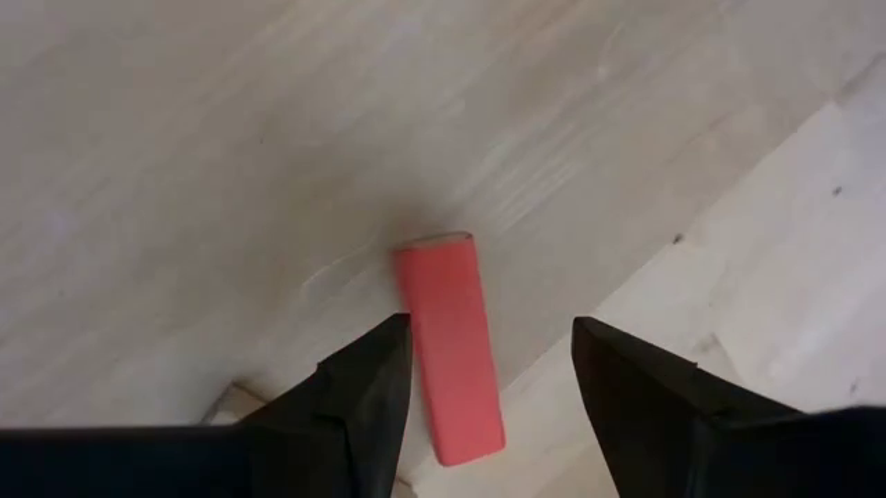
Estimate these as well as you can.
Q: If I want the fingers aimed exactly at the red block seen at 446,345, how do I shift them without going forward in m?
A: 0.010 meters to the left, then 0.020 meters down.
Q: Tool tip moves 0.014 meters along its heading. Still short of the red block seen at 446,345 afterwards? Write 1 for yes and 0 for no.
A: 1
